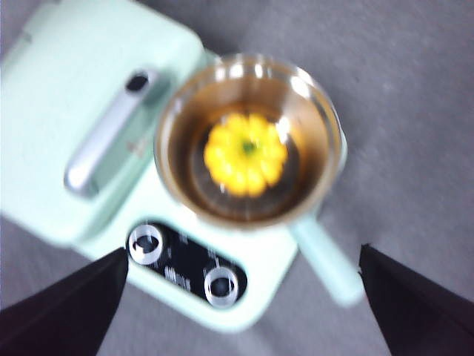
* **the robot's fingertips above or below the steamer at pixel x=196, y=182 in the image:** below
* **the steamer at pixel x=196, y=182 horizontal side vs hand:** left
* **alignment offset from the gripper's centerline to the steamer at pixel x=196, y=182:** 44 mm to the left, then 45 mm down
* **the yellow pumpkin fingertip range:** 190 mm
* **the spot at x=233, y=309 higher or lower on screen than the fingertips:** lower
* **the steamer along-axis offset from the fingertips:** 185 mm
